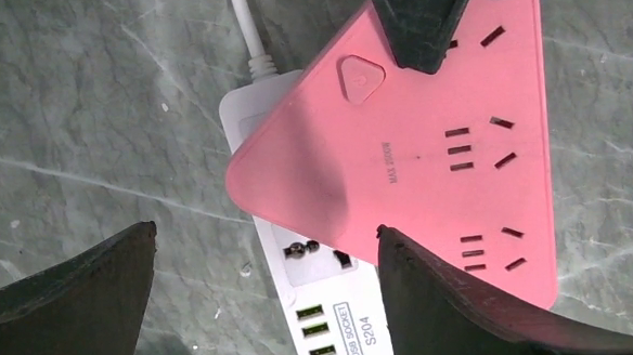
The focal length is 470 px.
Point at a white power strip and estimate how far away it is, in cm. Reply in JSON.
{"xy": [330, 316], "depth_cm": 22.8}
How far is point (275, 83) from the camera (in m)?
0.227
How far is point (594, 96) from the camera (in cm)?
23.7
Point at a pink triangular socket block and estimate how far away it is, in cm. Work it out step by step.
Pixel: (411, 156)
Edges: (255, 130), (547, 112)
Apparent size = √((547 - 255)² + (130 - 112)²) = 293 px
Physical size ≈ 9.6 cm
Distance from the camera = focal length × physical size / apparent size = 470 × 9.6 / 293 = 15.4 cm
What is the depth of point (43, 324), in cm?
8.0
